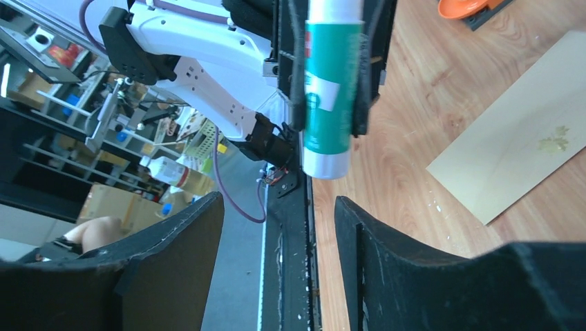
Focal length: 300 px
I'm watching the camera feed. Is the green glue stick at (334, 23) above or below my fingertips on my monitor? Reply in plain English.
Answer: The green glue stick at (334, 23) appears above the fingertips in the shot.
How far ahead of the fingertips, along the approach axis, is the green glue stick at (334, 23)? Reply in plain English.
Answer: Along the gripper's pointing direction, the green glue stick at (334, 23) lies ahead of the fingertips by 1.4 centimeters.
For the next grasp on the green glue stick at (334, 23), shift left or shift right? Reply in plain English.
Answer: Measured against the claw, the green glue stick at (334, 23) lies right.
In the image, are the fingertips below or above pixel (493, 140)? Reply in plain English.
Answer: In the image, the fingertips are below pixel (493, 140).
